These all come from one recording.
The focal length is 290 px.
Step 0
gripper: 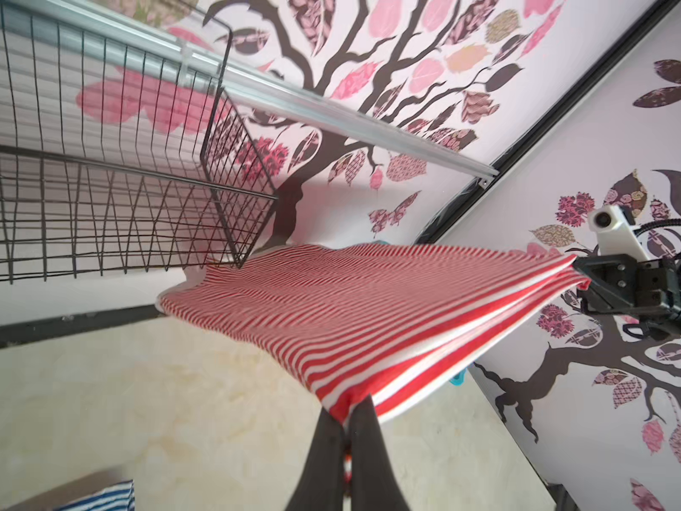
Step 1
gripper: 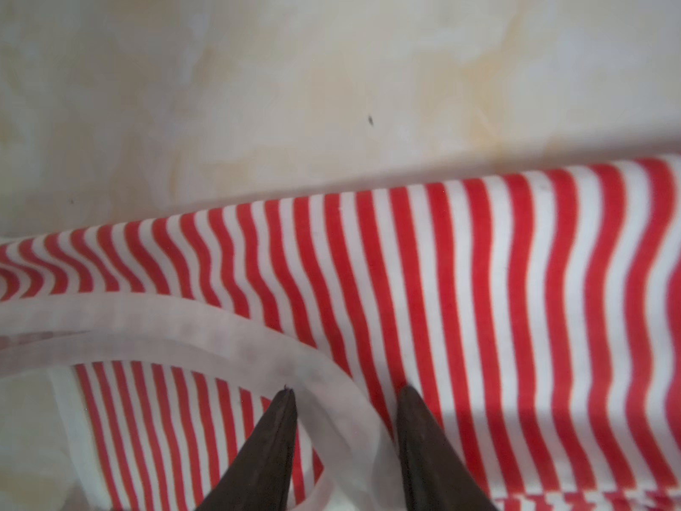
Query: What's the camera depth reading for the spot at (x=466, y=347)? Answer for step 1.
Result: 8.5 cm
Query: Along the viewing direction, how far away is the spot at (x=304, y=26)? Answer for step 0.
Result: 30.9 cm
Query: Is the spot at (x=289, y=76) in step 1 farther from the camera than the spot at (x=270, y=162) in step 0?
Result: No
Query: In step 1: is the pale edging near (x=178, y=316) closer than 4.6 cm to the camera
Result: No
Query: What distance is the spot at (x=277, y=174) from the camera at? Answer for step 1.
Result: 8.9 cm
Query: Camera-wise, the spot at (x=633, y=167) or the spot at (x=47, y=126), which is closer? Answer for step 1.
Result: The spot at (x=633, y=167)
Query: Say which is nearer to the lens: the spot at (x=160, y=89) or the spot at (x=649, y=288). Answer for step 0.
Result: The spot at (x=160, y=89)
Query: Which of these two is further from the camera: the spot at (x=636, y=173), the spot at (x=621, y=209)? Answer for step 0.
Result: The spot at (x=636, y=173)
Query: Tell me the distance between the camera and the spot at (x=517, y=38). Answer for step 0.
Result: 49.7 cm
